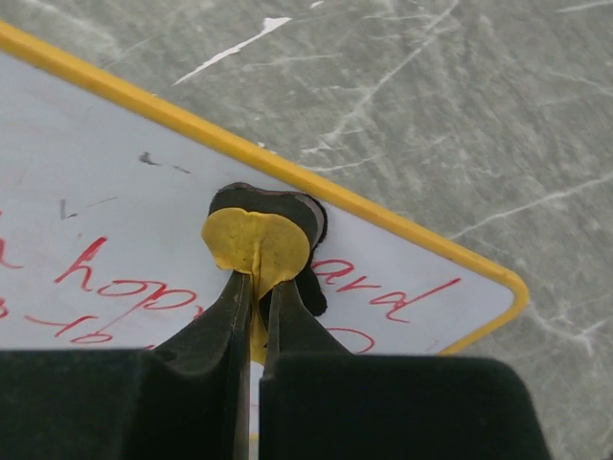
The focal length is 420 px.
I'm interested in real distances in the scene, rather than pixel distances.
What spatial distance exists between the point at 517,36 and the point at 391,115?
13.4 cm

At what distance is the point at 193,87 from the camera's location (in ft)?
0.956

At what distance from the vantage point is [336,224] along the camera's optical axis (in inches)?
6.13

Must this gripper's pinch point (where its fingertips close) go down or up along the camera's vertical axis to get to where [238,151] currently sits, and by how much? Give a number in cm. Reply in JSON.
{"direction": "up", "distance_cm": 4.5}

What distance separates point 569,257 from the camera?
360 millimetres

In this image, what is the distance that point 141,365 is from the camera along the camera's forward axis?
32 mm

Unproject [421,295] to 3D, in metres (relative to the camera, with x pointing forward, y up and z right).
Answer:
(0.182, -0.028, 0.049)

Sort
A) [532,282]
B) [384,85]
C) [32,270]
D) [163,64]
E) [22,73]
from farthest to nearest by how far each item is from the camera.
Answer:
[532,282] > [384,85] > [163,64] > [32,270] > [22,73]

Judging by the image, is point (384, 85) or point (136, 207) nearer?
point (136, 207)

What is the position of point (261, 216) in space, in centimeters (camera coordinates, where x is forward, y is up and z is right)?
(13.2, 0.4, -1.5)

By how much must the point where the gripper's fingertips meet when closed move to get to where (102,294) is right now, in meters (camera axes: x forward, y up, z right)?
(0.028, -0.010, -0.075)

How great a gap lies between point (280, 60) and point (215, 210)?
20.9cm

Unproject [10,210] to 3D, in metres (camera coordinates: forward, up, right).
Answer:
(0.149, 0.007, -0.112)

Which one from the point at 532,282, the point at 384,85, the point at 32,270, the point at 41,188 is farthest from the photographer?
the point at 532,282

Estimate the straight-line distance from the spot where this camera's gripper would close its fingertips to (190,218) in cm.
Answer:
3.7

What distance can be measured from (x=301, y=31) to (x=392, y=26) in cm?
7.4

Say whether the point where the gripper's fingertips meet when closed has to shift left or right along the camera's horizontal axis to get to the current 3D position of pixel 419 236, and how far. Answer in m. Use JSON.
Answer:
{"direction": "right", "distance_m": 0.058}

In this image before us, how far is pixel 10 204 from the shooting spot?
0.148 meters

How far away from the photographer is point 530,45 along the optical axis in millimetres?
356

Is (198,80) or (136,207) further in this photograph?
(198,80)

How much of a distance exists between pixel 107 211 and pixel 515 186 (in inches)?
12.48

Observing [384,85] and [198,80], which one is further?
[384,85]

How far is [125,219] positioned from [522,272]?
1.038 feet

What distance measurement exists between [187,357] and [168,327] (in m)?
0.129

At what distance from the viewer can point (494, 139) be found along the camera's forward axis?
346mm

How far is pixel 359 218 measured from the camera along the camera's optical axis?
156 mm

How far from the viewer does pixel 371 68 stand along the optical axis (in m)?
0.323
